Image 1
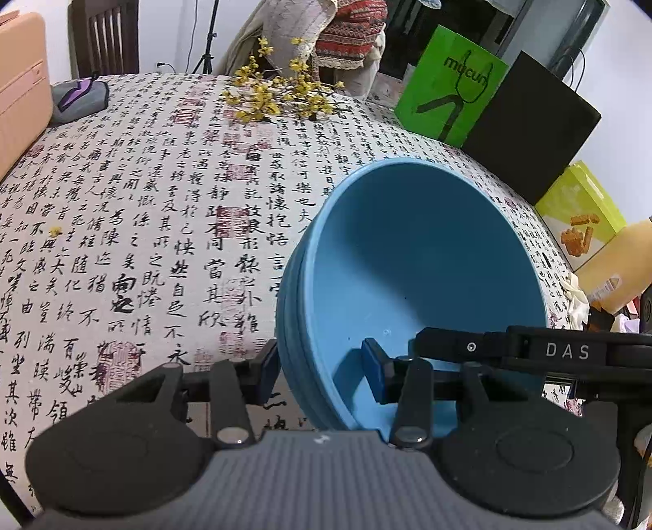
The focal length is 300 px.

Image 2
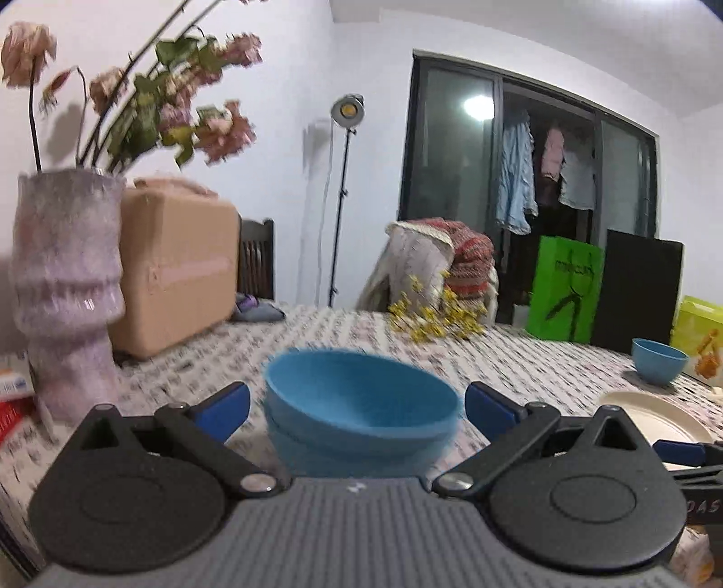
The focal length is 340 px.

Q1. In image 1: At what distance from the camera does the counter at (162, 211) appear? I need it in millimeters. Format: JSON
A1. {"value_mm": 315}

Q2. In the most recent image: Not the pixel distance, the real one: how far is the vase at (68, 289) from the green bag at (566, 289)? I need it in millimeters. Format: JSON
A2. {"value_mm": 980}

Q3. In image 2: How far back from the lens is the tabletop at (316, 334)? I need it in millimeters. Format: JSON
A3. {"value_mm": 662}

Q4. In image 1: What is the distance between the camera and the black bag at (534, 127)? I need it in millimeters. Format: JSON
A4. {"value_mm": 551}

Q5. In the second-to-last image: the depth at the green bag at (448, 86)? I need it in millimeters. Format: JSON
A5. {"value_mm": 551}

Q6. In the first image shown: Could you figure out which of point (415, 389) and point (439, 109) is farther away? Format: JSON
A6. {"value": "point (439, 109)"}

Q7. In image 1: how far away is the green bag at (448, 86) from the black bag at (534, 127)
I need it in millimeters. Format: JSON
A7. {"value_mm": 243}

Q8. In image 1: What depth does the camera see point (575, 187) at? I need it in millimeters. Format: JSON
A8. {"value_mm": 543}

